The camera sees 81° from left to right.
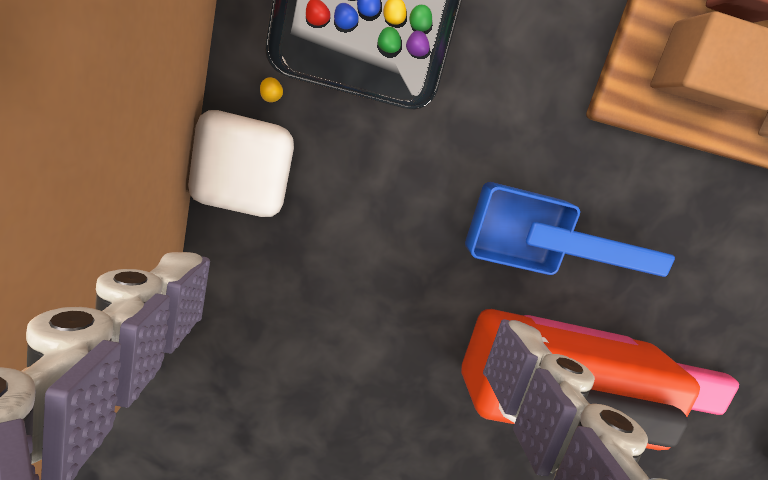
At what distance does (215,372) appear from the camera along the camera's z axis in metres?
0.51

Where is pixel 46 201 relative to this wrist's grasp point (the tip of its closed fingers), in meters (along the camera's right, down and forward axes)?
(-0.160, -0.048, 0.078)

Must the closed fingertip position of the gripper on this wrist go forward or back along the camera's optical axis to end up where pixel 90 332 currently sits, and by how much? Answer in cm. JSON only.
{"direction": "back", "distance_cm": 5.5}

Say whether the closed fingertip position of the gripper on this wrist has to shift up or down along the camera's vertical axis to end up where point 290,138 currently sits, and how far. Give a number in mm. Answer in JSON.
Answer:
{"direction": "up", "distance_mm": 123}

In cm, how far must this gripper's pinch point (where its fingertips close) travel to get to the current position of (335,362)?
38.6

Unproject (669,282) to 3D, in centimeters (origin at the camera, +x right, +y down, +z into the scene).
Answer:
(32.3, 4.8, 50.6)

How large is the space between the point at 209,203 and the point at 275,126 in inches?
3.78

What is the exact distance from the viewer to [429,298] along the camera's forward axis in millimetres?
496

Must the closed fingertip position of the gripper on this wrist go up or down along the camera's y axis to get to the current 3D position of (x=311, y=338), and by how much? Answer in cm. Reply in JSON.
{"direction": "down", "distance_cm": 8.1}

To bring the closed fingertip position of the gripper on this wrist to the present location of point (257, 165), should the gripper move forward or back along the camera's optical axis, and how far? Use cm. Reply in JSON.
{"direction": "forward", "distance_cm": 26.2}

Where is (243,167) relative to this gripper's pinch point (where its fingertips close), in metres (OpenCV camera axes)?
(-0.119, -0.095, 0.262)

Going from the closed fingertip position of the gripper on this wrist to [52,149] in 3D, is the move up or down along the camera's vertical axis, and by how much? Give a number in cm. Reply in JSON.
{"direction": "up", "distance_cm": 7.4}

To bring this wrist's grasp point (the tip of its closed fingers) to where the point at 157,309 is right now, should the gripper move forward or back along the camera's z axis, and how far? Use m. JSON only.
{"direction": "back", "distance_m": 0.038}

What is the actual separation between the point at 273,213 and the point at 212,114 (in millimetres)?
103

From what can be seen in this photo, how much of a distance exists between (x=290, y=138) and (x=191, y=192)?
10.6 centimetres

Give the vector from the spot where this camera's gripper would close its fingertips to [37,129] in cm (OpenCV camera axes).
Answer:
(-15.0, -8.0, 6.0)

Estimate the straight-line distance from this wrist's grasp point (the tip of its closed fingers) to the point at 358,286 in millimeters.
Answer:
341

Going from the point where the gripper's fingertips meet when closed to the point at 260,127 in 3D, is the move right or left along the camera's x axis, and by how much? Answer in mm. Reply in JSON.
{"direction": "left", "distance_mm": 102}

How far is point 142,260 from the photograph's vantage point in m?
0.36

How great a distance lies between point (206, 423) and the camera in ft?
1.73
